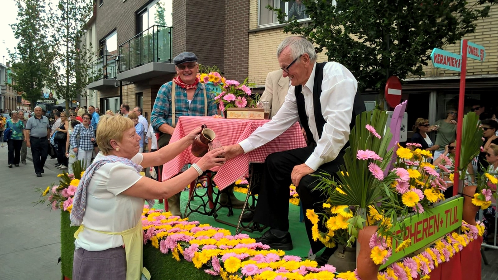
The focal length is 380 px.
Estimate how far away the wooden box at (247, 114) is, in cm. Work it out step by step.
Edge pixels: (226, 113), (264, 113)
Real span ~ 31.5 cm
Apparent span = 264 - 226 = 38 px
Depth = focal length * real span / apparent span = 380 * 31.5 / 38 = 315.0 cm
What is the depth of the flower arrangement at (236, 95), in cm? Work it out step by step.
Edge pixels: (214, 98), (251, 91)
Real span ~ 34.5 cm
Apparent span = sqrt((251 - 214)**2 + (98 - 91)**2) = 38 px
Depth = focal length * real span / apparent span = 380 * 34.5 / 38 = 345.0 cm
